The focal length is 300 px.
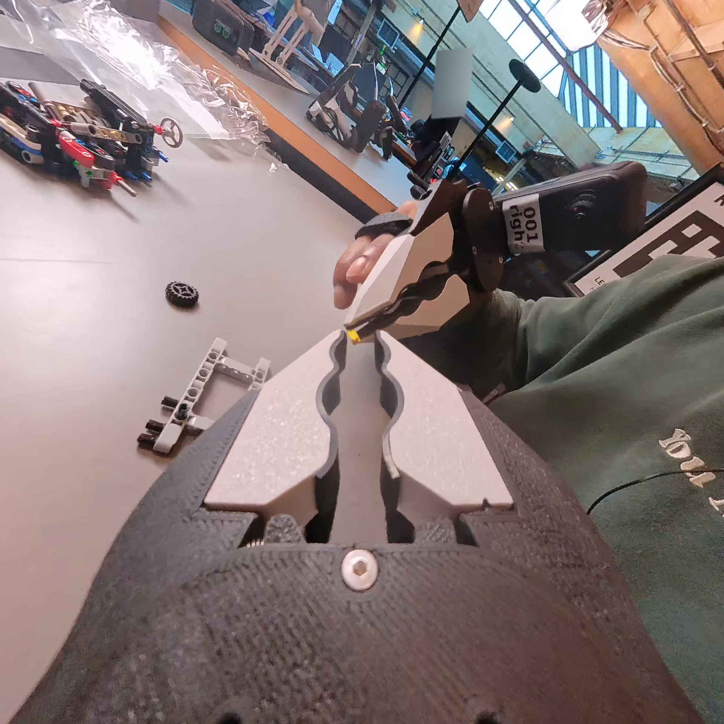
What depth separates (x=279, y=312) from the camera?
0.925ft

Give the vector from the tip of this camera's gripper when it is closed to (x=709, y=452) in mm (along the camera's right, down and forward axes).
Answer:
(220, 72, 40)

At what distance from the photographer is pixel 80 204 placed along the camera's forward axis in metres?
0.23

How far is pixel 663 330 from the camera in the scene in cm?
26.0

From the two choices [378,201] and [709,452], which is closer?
[709,452]

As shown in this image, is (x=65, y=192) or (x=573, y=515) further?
(x=65, y=192)

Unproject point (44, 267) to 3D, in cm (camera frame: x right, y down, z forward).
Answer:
(-18.7, -5.6, 17.9)

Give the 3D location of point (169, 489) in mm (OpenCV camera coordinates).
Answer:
(-42, 28, 66)

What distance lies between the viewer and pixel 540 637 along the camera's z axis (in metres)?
0.04

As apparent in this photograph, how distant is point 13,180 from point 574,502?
1.148 feet

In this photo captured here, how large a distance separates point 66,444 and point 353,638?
0.519 ft

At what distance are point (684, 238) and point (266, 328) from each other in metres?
0.80

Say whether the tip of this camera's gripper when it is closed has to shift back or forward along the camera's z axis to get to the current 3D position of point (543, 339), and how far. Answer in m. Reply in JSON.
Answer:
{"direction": "forward", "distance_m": 0.209}

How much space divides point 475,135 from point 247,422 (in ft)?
19.98

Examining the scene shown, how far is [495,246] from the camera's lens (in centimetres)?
22.9

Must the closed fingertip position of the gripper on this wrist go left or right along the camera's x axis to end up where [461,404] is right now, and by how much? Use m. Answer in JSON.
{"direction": "right", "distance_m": 0.030}

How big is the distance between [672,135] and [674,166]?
755 millimetres

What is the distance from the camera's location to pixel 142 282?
0.701ft

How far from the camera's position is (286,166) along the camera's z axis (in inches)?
22.18

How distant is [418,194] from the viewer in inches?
35.41

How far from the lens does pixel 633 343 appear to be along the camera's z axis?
27.1cm

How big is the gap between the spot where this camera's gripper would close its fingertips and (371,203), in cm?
54.5

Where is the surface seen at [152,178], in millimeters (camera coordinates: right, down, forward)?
(-208, -183, 302)

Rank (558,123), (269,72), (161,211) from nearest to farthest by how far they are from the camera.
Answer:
(161,211), (269,72), (558,123)

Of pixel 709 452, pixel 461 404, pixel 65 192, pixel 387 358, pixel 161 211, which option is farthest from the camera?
pixel 161 211

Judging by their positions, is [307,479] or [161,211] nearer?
[307,479]

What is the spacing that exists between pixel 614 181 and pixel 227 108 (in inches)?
20.42
